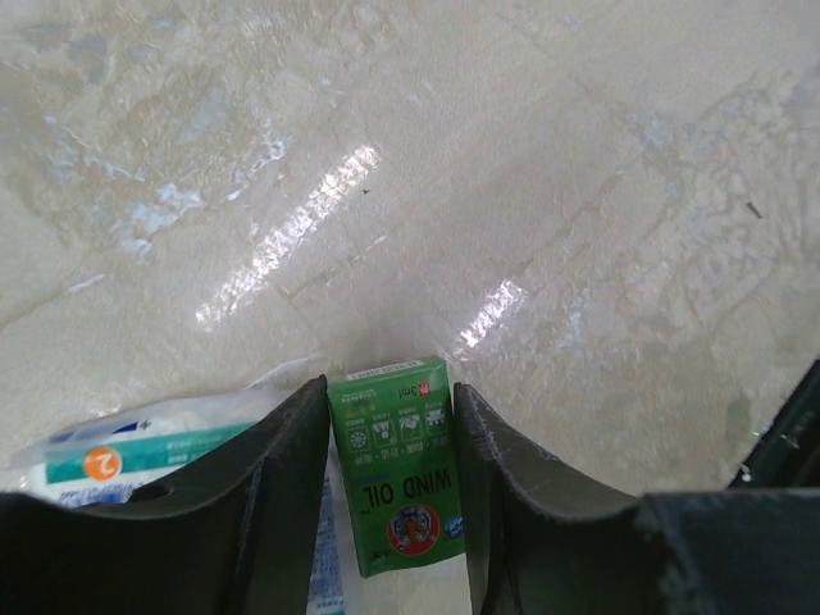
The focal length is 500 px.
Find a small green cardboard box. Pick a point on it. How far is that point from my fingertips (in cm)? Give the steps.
Where the fingertips would meet: at (390, 394), depth ≈ 14.8 cm
Small green cardboard box: at (391, 415), depth ≈ 13.5 cm
Ahead = object depth - fingertip depth = 13.5 - 14.8 = -1.3 cm
Right of the fingertips ≈ 0.1 cm
Down from the fingertips ≈ 0.4 cm
Total distance = √(ahead² + right² + down²) = √((-1.3)² + 0.1² + 0.4²) = 1.4 cm
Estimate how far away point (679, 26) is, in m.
0.203
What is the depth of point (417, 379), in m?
0.139
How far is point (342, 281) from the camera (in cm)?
17.1
